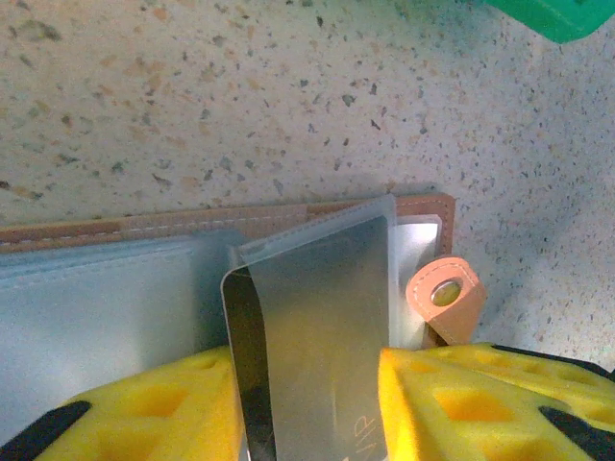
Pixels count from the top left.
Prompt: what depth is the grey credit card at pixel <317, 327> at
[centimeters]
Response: 9.6

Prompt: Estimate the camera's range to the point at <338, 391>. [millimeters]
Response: 104

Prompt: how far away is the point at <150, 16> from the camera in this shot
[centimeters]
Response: 7.6

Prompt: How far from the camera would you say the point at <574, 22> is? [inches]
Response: 4.0

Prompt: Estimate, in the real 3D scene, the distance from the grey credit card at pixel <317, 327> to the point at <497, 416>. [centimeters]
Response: 4.4

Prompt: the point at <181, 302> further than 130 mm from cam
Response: no

